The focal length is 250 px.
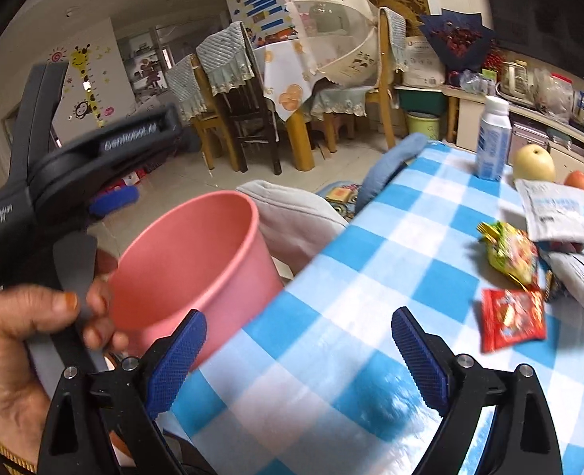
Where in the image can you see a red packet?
[511, 319]

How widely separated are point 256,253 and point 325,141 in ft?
5.28

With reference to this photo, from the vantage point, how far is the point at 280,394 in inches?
6.16

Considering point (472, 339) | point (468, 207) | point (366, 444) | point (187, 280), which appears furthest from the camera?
point (187, 280)

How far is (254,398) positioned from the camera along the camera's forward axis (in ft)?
0.52

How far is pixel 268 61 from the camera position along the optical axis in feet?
3.17

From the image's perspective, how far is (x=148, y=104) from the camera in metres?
2.32

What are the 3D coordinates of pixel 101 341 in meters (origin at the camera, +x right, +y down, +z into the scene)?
(-0.099, 0.052, 0.089)

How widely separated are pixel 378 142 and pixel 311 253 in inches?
58.61

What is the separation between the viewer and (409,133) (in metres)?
1.33

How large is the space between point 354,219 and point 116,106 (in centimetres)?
332.5

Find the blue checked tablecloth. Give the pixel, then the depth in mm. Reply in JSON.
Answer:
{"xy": [338, 299], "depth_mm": 212}

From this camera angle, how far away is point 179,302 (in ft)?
1.12

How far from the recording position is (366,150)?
1.47 metres

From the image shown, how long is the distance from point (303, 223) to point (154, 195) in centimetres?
197.5

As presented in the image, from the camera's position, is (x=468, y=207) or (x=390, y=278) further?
(x=468, y=207)

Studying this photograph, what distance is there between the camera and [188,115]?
1437 mm

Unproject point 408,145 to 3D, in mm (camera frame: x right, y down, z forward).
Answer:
(210, -170, 389)

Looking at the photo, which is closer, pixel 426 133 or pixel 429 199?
pixel 429 199
